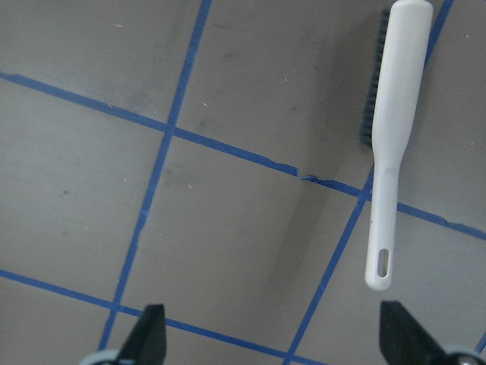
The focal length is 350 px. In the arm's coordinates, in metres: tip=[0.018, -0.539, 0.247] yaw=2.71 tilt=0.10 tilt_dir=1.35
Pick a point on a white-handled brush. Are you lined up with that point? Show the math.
White-handled brush: at (392, 114)
Spot straight below the gripper: (251, 189)
Offset right in the picture ≈ 0.134 m
Offset up in the picture ≈ 0.084 m
Picture right, in the arm's axes = (cos(yaw), sin(yaw)) = (cos(2.71), sin(2.71)) = (-0.908, 0.418)
Picture up, in the arm's axes = (-sin(yaw), cos(yaw)) = (-0.418, -0.908)
Move = offset right × picture right + offset up × picture up = 0.134 × (-0.908, 0.418) + 0.084 × (-0.418, -0.908) = (-0.157, -0.020) m
Goal = tip + move = (0.018, -0.539) + (-0.157, -0.020) = (-0.139, -0.559) m
Distance to move = √((-0.157)² + (-0.020)²) = 0.158 m
Lined up (within 0.02 m)? 0.158 ≥ 0.02, so no
